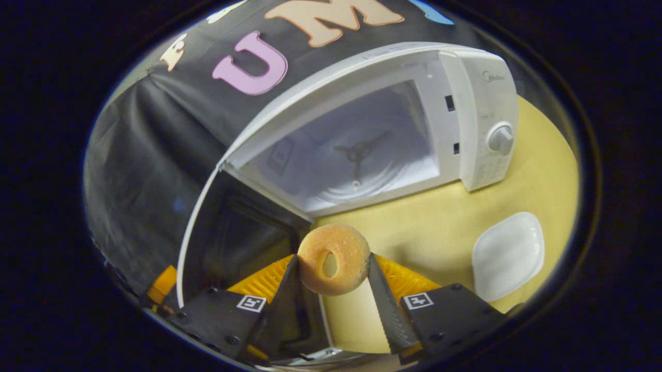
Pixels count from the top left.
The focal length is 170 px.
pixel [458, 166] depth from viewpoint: 7.6in
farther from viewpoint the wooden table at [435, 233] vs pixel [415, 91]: the wooden table at [435, 233]
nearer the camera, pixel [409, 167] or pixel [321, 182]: pixel [409, 167]
